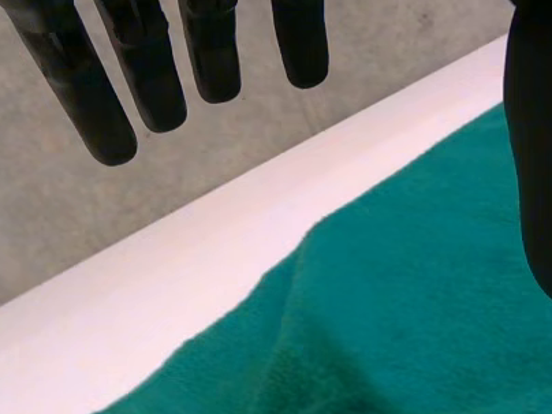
Input: Of the two, the spot at pixel (325, 319) and the spot at pixel (298, 261), which one is farther back?
Output: the spot at pixel (298, 261)
Input: Of the two, the spot at pixel (447, 249) and the spot at pixel (335, 130), which one is farther back?
Output: the spot at pixel (335, 130)
Input: Of the two, the spot at pixel (495, 234) and the spot at pixel (69, 410), which one is farther back?
Output: the spot at pixel (69, 410)
Input: does the spot at pixel (163, 364) sit further than 20 cm away from the lens
Answer yes or no.
Output: yes
